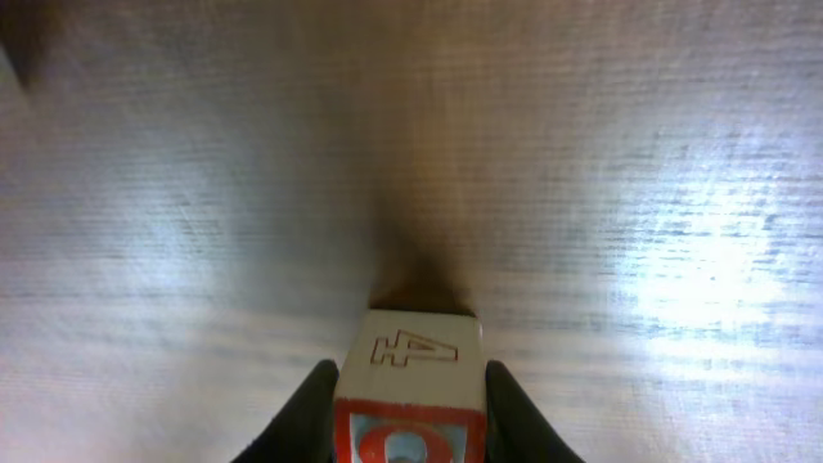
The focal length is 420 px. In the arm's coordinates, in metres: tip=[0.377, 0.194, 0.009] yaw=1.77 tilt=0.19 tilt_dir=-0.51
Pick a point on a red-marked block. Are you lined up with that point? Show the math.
Red-marked block: at (409, 394)
Going straight down, the gripper lands at: (415, 327)
Gap right in the image ≈ 0.002 m
Gap up in the image ≈ 0.016 m (measured parallel to the ground, though from here the point appears below the landing spot)
Image right, in the arm's axes = (cos(yaw), sin(yaw)) = (cos(1.77), sin(1.77)) = (-0.198, 0.980)
Image up, in the arm's axes = (-sin(yaw), cos(yaw)) = (-0.980, -0.198)
Move = gap right × image right + gap up × image up = 0.002 × (-0.198, 0.980) + 0.016 × (-0.980, -0.198) = (-0.016, -0.001) m
New position = tip + move = (0.377, 0.194) + (-0.016, -0.001) = (0.361, 0.193) m
Length of the move = √((-0.016)² + (-0.001)²) = 0.016 m
Lined up (within 0.02 m)? 0.016 < 0.02, so yes
